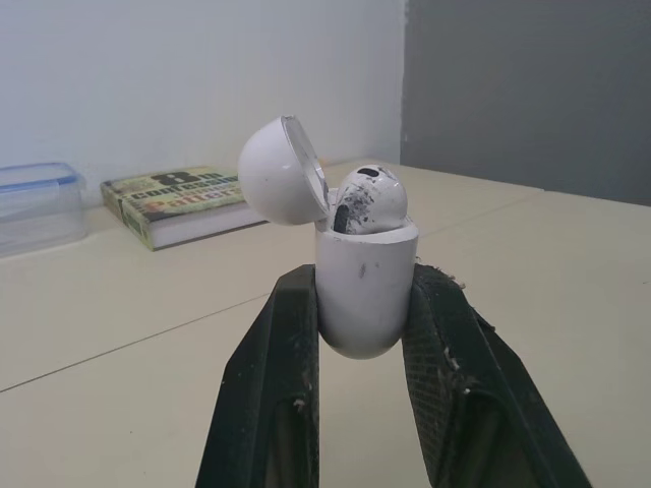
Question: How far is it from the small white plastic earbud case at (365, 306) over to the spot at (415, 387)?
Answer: About 18 mm.

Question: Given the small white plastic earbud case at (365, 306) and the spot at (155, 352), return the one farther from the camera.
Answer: The spot at (155, 352), it's more distant.

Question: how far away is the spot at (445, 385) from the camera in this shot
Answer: Roughly 62 mm from the viewpoint.

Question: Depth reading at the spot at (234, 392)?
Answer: Depth: 61 mm.

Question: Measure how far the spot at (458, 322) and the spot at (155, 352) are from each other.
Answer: roughly 237 mm

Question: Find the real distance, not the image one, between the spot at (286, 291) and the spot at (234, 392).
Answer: Approximately 22 mm.

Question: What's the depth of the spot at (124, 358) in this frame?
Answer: Looks like 250 mm.

